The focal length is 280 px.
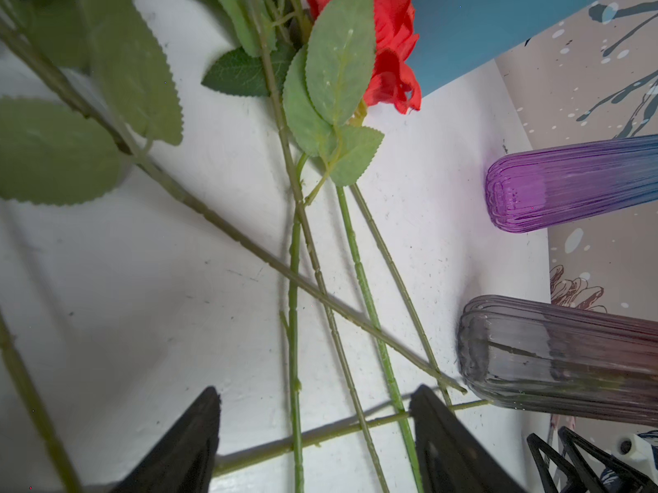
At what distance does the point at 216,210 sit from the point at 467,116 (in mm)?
382

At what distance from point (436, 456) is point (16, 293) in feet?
0.435

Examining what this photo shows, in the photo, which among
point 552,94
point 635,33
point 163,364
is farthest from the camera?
point 552,94

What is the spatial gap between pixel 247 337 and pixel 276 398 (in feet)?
0.113

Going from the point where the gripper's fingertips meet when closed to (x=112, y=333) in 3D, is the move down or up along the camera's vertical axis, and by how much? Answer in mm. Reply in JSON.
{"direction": "up", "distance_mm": 20}

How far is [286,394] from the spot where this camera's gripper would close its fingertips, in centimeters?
5.8

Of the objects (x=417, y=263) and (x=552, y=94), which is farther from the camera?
(x=552, y=94)

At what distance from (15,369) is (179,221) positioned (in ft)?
0.212

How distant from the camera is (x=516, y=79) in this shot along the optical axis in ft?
1.836

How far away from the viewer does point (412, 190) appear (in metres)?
0.258

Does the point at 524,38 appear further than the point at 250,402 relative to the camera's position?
Yes

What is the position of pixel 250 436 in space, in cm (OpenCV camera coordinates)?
(-3.7, 8.3, 13.0)

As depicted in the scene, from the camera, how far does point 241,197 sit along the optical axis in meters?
0.136

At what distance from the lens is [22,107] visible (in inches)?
2.93

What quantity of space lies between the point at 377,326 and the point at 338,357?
0.126 ft

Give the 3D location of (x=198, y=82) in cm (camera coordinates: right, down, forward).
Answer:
(-6.1, -7.1, 12.4)

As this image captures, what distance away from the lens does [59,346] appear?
8.6 cm

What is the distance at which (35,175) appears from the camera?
8.1cm

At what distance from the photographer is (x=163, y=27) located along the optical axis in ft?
0.374

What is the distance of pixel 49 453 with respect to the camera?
0.083 meters

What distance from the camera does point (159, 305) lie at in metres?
0.107

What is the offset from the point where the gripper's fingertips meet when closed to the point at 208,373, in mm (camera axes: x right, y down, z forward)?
(-47, 2, 23)

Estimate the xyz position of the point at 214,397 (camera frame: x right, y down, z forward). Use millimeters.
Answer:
(-37, 45, 88)

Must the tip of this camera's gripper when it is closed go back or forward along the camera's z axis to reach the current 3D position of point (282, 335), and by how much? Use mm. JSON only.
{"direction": "forward", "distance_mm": 52}

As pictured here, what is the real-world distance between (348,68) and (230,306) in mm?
126

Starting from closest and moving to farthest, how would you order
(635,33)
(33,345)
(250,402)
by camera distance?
(33,345), (250,402), (635,33)

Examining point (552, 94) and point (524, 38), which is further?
point (552, 94)
